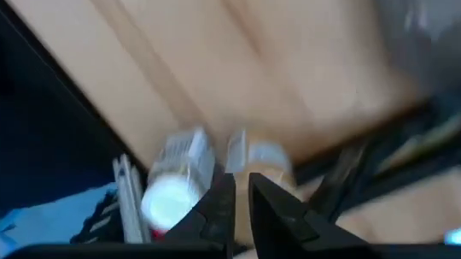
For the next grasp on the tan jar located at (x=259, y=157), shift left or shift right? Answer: Right
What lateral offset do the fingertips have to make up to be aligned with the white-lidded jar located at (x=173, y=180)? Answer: Left by 1.7 inches
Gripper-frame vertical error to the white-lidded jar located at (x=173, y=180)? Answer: Down by 1.8 inches
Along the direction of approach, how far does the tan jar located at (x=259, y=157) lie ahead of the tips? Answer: 4.7 inches
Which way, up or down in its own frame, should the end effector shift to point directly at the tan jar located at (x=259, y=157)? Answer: Down
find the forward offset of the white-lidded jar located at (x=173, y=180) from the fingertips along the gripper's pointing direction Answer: 3.4 inches
